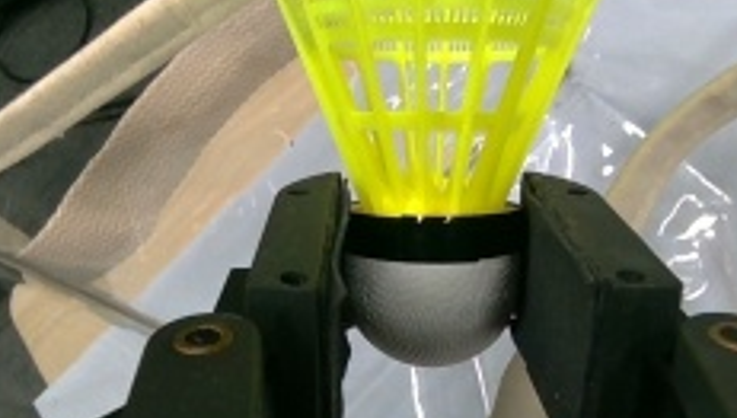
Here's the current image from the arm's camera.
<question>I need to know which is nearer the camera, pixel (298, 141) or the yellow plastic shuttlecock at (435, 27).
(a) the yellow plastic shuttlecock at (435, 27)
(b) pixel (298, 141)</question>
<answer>a</answer>
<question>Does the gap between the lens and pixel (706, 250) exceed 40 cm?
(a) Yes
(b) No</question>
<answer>b</answer>
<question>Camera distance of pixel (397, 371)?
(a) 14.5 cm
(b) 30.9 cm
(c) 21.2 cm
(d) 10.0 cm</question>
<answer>b</answer>
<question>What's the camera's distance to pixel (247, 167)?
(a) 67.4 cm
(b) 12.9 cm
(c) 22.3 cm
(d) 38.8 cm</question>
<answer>d</answer>
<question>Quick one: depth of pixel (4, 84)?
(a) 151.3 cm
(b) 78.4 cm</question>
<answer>a</answer>
